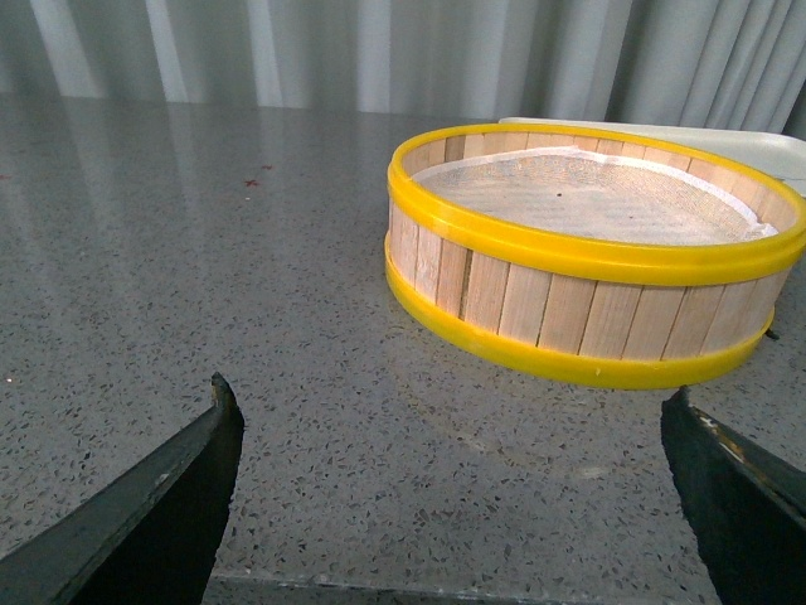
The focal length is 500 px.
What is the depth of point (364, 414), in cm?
20.3
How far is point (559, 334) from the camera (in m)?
0.215
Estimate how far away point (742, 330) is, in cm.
22.5
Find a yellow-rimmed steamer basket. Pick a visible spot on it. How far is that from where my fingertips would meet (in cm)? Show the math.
Where the fingertips would meet: pixel (446, 415), depth ≈ 10.2 cm
Yellow-rimmed steamer basket: pixel (595, 311), depth ≈ 20.6 cm
Forward = object depth - fingertip depth = 20.6 - 10.2 = 10.4 cm
Right of the fingertips ≈ 7.0 cm
Down from the fingertips ≈ -2.1 cm
Straight-line distance = √(forward² + right² + down²) = √(10.4² + 7.0² + (-2.1)²) = 12.7 cm
